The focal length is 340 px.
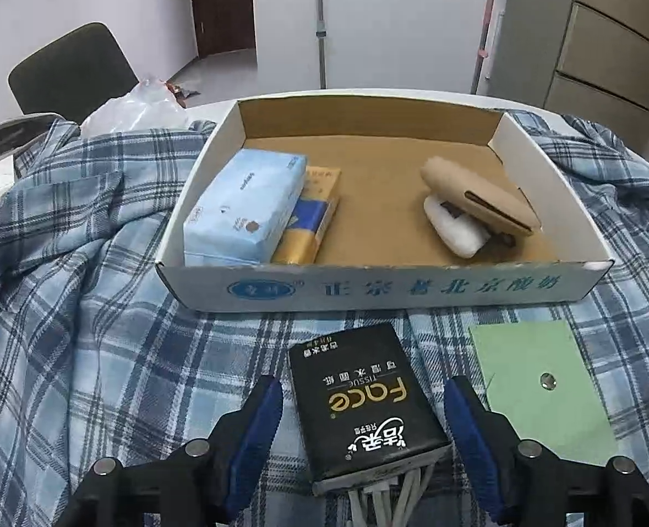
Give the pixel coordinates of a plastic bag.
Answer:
(138, 108)

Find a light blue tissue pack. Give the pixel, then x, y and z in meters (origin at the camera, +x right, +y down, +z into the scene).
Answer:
[245,209], at (-0.037, -0.025, 0.156)

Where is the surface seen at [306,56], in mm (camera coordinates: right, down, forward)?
(-90, -814, 1150)

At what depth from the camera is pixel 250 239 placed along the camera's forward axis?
5.76 inches

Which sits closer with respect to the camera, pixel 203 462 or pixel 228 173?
pixel 203 462

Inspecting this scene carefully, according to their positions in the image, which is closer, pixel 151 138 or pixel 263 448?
pixel 263 448

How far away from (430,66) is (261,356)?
1385 mm

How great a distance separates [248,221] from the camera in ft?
0.496

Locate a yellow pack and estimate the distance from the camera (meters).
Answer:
(311, 220), 0.185 meters

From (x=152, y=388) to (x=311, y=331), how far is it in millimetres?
87

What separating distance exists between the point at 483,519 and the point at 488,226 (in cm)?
15.2

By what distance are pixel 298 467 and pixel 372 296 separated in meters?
0.085

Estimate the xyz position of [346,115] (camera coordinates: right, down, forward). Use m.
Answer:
(0.016, -0.128, 0.271)

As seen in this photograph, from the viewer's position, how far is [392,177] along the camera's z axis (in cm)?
24.6

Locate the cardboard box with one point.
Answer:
(380, 286)

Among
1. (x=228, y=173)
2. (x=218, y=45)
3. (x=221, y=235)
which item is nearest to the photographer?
(x=221, y=235)

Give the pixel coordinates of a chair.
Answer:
(72, 72)

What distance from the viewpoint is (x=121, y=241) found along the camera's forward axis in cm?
20.4

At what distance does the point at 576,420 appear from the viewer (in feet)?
0.399

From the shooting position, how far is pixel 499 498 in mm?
53

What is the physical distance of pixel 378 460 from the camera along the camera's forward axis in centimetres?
9.6

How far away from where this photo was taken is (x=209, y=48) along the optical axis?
3234 mm

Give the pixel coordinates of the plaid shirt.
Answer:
[61,308]
